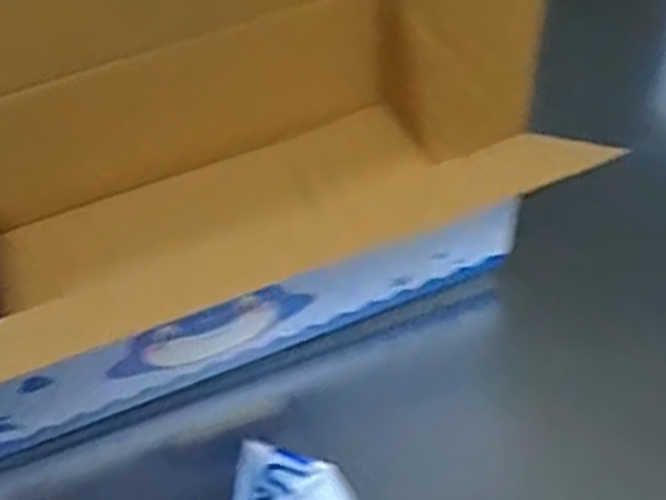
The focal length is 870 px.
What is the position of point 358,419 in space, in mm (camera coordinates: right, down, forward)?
(17, 123, 646)

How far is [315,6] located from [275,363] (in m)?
0.255

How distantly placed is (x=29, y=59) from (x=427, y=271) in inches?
12.61

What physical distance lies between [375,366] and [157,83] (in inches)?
9.83

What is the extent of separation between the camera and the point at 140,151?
2.079 ft

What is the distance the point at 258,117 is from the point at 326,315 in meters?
0.189

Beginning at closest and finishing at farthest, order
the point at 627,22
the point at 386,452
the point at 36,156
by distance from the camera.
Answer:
the point at 36,156
the point at 386,452
the point at 627,22

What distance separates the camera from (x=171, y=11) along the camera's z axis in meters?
0.649

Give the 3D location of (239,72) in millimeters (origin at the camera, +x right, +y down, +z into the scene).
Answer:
(-69, -129, 623)

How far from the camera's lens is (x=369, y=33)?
65.3 cm

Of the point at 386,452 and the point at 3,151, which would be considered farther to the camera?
the point at 386,452

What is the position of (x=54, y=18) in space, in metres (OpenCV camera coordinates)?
(-0.195, -0.162, 0.587)

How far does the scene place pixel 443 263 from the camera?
0.565m

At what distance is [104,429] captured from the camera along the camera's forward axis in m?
0.538

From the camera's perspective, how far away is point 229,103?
2.091 ft

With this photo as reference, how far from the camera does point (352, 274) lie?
1.770 ft

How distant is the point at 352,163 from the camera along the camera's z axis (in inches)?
26.54

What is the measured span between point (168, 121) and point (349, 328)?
0.667 ft

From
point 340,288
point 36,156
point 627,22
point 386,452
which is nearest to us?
point 340,288

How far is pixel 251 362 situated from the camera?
550 mm

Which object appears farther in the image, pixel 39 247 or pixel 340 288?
pixel 39 247

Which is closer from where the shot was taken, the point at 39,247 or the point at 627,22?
the point at 39,247
